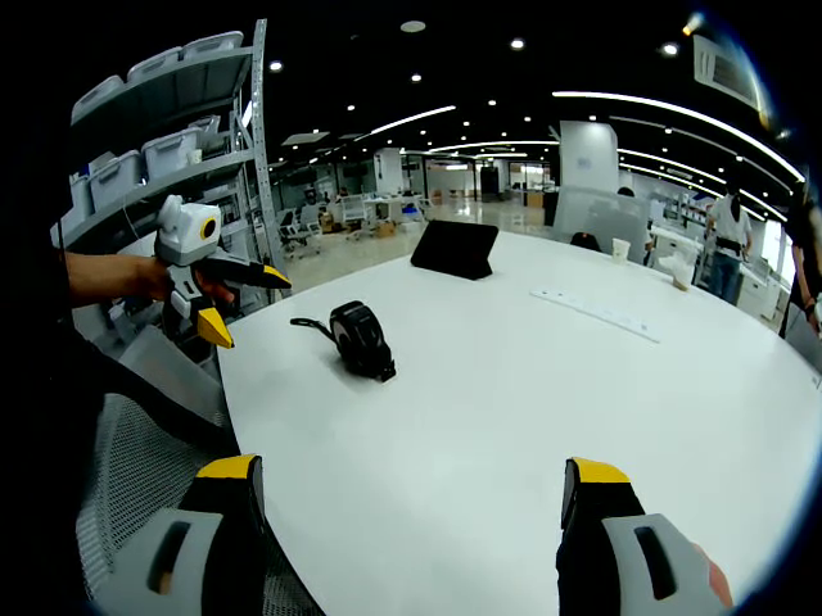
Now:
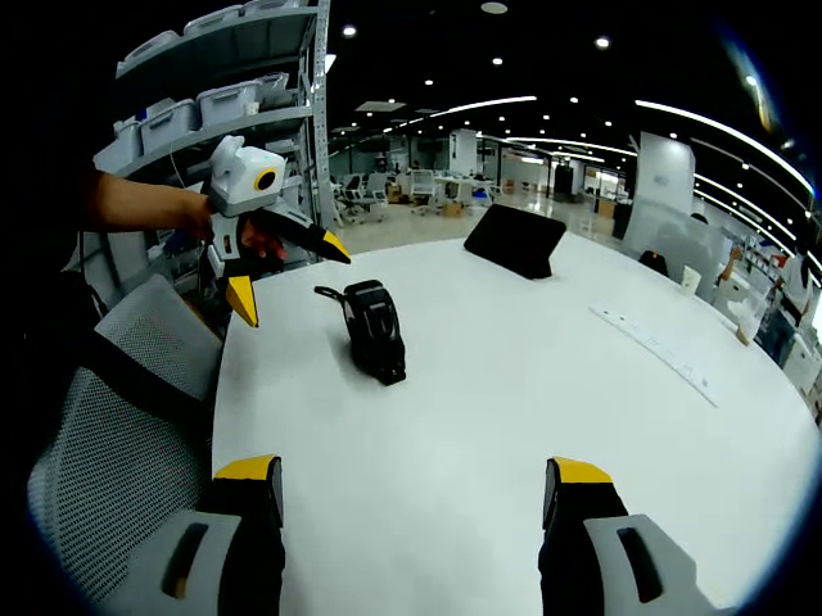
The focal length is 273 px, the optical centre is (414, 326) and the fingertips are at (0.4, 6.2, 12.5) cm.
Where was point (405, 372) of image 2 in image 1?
[395, 369]
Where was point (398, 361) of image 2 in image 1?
[388, 362]
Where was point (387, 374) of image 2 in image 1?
[381, 373]
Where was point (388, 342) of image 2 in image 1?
[376, 348]
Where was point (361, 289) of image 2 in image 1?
[347, 309]
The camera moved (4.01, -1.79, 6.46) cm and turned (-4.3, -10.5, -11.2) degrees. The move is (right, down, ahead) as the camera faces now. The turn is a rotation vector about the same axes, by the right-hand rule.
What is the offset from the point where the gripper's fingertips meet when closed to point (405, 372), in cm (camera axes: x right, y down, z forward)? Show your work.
In image 1: (395, 369)
Lens distortion: small
Without the rotation = (395, 369) rotated by (4.3, 10.5, 11.2) degrees = (439, 349)
Disparity in x = 439 - 405 = 34 px
Pixels from centre = 439 - 414 = 25 px
Depth = (focal length × move right - pixels from centre × move ahead) / disparity = (273 × 4.01 - 25 × 6.46) / 34 = (1094.73 - 161.5) / 34 = 933.23 / 34 = 27.4 cm
Right of the camera = (x - centre x) × depth / focal length = (405 - 414) × 27.4 / 273 = -0.9 cm
Down from the camera = (y - centre y) × depth / focal length = (372 - 326) × 27.4 / 273 = 4.6 cm
From the fingertips = (right, down, depth) - fingertips = (-0.9, 4.6, 27.4) - (0.4, 6.2, 12.5) = (-1.3, -1.6, 14.9) cm
Between the fingers? no
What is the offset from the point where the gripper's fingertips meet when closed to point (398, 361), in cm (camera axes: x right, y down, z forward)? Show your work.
In image 1: (388, 362)
Lens distortion: small
Without the rotation = (388, 362) rotated by (4.3, 10.5, 11.2) degrees = (433, 341)
Disparity in x = 433 - 398 = 35 px
Pixels from centre = 433 - 414 = 19 px
Depth = (focal length × move right - pixels from centre × move ahead) / disparity = (273 × 4.01 - 19 × 6.46) / 35 = (1094.73 - 122.74) / 35 = 971.99 / 35 = 27.8 cm
Right of the camera = (x - centre x) × depth / focal length = (398 - 414) × 27.8 / 273 = -1.6 cm
Down from the camera = (y - centre y) × depth / focal length = (361 - 326) × 27.8 / 273 = 3.6 cm
From the fingertips = (right, down, depth) - fingertips = (-1.6, 3.6, 27.8) - (0.4, 6.2, 12.5) = (-2.0, -2.6, 15.3) cm
Between the fingers? no
